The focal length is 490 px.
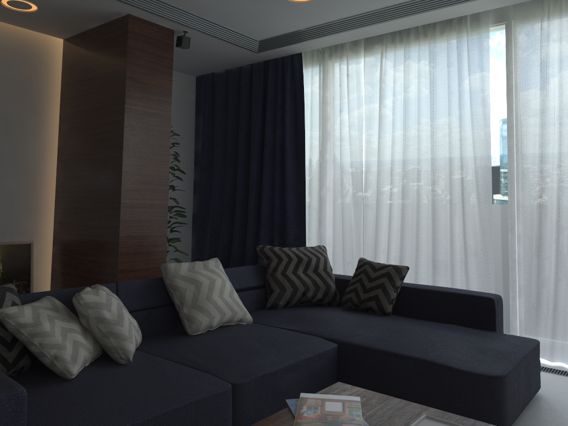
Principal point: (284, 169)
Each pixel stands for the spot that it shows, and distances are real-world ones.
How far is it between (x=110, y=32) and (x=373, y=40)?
7.50 ft

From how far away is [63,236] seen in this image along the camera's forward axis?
4.30 metres

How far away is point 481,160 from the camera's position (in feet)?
12.4

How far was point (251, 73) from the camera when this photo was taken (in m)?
5.31

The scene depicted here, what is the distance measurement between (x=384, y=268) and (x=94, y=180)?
2435mm

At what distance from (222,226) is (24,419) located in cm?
393

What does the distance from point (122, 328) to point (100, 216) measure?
6.16 feet

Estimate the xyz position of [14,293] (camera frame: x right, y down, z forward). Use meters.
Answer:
(-1.21, 0.56, 2.20)

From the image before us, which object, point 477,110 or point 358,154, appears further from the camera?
point 358,154

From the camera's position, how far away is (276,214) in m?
4.90

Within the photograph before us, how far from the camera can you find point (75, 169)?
4255 mm

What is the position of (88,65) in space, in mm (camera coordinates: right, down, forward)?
(-1690, -900, 4235)

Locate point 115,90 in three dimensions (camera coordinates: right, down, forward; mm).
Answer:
(-1361, -633, 3947)

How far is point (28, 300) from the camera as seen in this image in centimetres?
231

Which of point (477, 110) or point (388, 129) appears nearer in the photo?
point (477, 110)

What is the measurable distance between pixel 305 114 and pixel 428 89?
4.08ft

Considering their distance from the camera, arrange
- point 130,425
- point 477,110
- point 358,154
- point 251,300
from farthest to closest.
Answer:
point 358,154
point 477,110
point 251,300
point 130,425

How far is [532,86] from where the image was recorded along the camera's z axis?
355 centimetres

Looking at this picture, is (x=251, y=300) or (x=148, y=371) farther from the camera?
(x=251, y=300)

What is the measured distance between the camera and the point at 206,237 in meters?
5.56

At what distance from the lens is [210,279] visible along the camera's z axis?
2932 millimetres

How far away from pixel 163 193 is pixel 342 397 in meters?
2.70

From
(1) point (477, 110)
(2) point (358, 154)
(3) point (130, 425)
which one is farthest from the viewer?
(2) point (358, 154)
